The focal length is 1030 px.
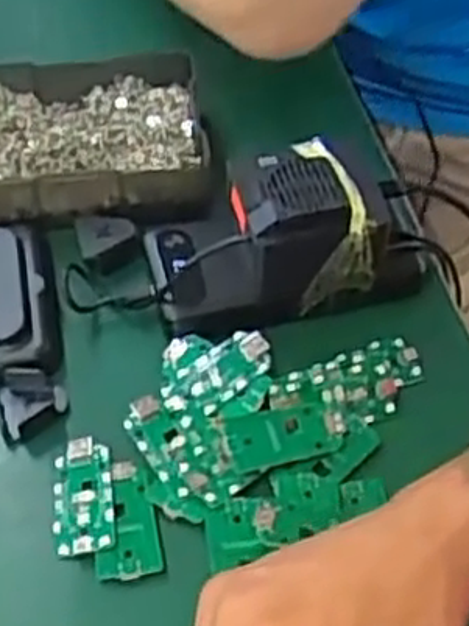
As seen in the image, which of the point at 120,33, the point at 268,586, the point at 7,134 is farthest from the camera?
the point at 120,33

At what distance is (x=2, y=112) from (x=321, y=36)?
0.715 feet

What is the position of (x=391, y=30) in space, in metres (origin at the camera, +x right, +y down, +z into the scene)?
(0.116, -0.208, 0.770)

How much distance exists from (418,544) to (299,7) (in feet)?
1.399

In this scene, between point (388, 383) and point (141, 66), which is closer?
point (388, 383)

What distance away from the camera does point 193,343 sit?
584 mm

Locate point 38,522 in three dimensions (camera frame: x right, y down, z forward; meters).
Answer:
(-0.102, 0.109, 0.533)

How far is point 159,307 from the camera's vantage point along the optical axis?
0.591 meters

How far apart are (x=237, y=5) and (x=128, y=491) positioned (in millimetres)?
329

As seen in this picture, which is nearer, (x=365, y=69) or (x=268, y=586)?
(x=268, y=586)

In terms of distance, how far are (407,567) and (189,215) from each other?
1.178ft

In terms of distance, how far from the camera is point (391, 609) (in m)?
0.329

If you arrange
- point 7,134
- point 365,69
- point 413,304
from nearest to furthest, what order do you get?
point 413,304, point 7,134, point 365,69

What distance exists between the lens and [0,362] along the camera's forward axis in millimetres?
567

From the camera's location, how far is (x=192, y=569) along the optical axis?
506mm

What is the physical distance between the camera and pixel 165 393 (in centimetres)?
57.0

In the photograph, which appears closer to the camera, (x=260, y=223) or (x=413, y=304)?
(x=260, y=223)

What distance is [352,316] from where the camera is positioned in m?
0.611

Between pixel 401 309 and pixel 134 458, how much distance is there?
18.5cm

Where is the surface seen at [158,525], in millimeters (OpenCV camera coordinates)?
(-39, 107, 517)

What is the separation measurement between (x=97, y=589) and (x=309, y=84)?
14.18 inches

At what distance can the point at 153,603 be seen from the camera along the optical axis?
501mm

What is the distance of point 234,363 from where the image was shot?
571 millimetres
